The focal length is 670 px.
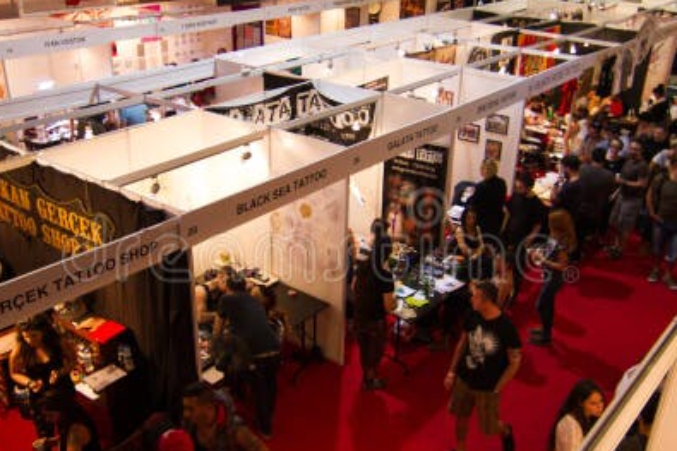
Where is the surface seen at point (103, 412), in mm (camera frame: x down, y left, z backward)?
(1419, 1785, -5045)

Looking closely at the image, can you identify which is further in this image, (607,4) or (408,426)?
(607,4)

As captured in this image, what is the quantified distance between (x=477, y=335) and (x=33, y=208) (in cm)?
347

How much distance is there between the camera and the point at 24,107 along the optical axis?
19.4 feet

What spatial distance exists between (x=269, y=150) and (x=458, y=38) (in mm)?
4809

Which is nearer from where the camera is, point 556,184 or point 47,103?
point 47,103

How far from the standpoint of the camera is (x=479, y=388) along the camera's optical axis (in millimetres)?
4437

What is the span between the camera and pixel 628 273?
24.3 feet

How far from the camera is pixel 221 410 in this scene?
11.9 feet

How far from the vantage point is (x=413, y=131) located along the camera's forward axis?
17.0 ft

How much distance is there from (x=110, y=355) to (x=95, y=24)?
231 inches

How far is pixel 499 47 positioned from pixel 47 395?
6.28 m

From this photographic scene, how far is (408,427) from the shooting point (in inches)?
201

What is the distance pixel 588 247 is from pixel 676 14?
6.34 metres

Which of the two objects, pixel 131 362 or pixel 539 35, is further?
pixel 539 35

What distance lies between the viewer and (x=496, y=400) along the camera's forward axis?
14.5ft

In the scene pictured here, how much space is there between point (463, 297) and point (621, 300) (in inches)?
74.0

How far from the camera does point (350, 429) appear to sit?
5076mm

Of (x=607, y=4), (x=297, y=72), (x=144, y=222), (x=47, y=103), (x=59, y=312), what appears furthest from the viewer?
(x=607, y=4)

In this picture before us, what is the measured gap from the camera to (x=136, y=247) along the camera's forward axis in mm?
3632

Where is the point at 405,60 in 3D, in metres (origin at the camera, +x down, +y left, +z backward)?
(-1.95, -0.79, -8.04)

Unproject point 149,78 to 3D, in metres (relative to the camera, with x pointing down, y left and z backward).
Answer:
(-1.54, 1.98, -7.01)

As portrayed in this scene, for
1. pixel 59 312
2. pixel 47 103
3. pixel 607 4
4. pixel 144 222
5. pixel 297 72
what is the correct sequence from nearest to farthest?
pixel 144 222 < pixel 59 312 < pixel 47 103 < pixel 297 72 < pixel 607 4
